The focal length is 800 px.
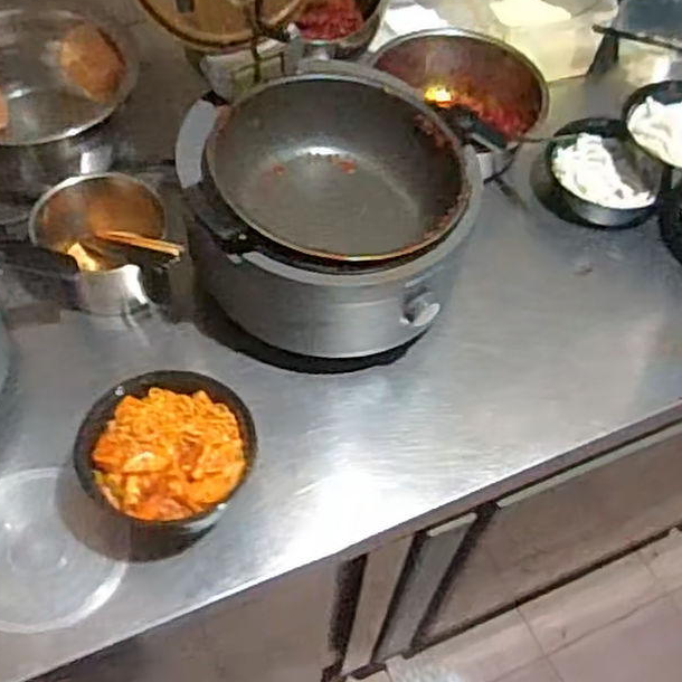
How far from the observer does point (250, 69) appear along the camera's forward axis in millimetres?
941

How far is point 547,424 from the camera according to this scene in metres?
0.960

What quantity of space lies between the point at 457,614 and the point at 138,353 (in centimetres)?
85.5

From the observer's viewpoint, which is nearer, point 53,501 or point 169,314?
point 53,501

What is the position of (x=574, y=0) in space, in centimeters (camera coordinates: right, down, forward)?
(37.8, -54.5, 139.0)

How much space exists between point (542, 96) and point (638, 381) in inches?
16.17

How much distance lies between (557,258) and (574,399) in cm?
19.5

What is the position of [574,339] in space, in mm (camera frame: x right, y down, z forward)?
(319, 4, 1114)

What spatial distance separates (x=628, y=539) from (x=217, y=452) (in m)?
1.156

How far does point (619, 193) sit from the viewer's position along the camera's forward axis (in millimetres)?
1132

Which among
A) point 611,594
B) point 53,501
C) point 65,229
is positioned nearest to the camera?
point 53,501

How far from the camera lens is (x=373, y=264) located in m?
0.843

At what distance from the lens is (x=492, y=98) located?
1208mm

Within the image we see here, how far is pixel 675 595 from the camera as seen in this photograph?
177.7 centimetres

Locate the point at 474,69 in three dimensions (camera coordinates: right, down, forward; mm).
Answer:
(190, -380, 1204)

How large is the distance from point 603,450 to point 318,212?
43.5cm

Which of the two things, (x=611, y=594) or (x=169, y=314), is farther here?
(x=611, y=594)

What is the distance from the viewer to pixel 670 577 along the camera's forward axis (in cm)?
178.6

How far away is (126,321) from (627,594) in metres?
1.351

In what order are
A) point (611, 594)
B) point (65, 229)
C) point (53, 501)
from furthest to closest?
point (611, 594) → point (65, 229) → point (53, 501)

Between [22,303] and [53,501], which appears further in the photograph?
[22,303]

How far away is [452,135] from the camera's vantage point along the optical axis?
0.932 metres

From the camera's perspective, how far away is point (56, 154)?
1044mm
